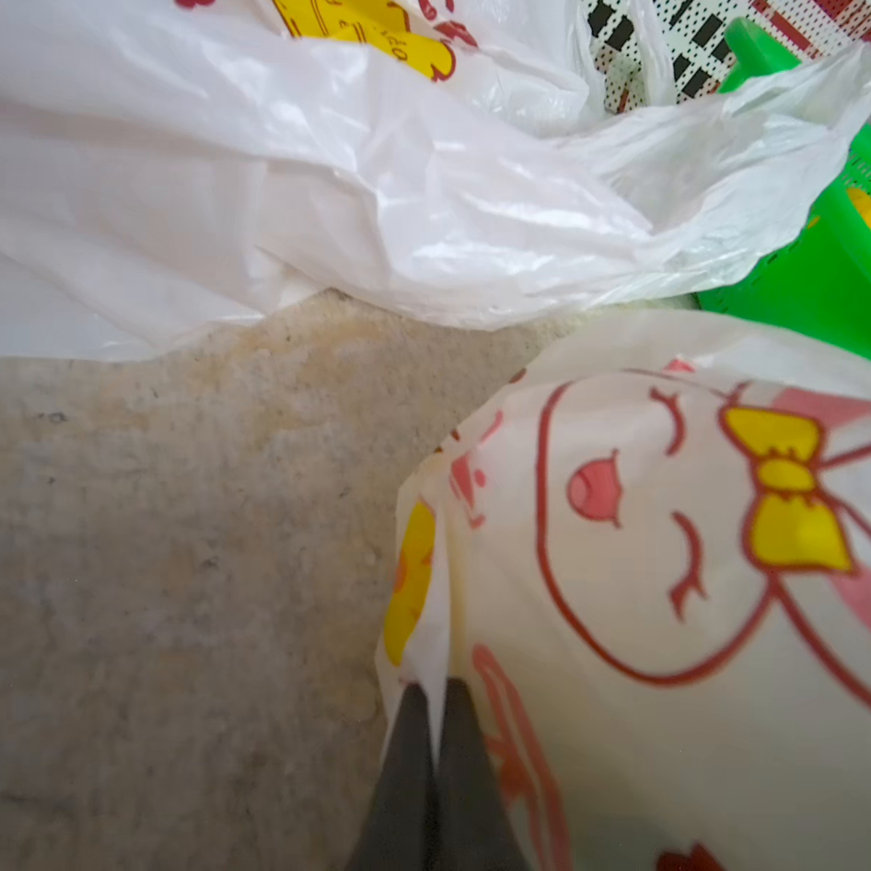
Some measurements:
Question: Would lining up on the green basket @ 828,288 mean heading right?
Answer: Yes

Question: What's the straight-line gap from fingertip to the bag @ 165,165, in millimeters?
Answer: 112 millimeters

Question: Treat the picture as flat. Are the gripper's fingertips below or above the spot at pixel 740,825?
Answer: Above

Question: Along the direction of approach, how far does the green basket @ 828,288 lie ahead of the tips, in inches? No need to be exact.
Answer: 7 inches

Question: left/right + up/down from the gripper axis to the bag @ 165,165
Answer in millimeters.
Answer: Left 52 millimeters, then up 88 millimeters

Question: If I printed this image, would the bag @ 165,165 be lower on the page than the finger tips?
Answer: No

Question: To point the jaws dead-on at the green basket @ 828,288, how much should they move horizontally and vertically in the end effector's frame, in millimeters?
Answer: Right 201 millimeters, then up 37 millimeters

